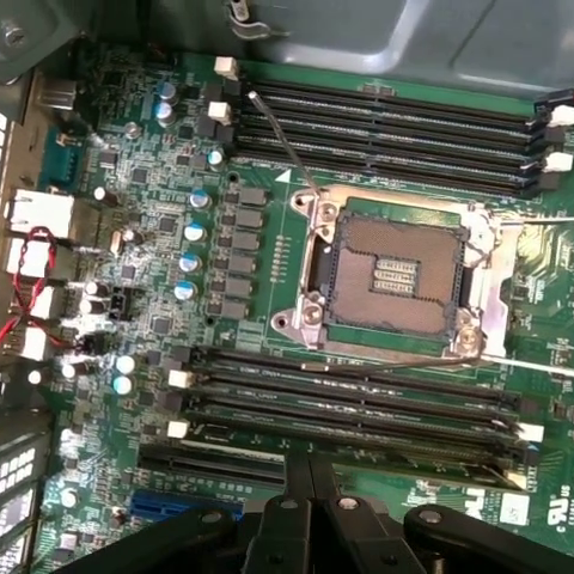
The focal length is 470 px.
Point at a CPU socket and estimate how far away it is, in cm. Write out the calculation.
Pixel: (423, 281)
Endpoints: (302, 265), (499, 288)
Size in the image = √((499 - 302)² + (288 - 265)²) = 198 px
Actual size ≈ 8.6 cm
Distance = focal length · actual size / size in the image = 470 · 8.6 / 198 = 20.4 cm
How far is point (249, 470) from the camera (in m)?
0.202
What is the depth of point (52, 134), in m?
0.209
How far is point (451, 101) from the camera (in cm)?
21.6
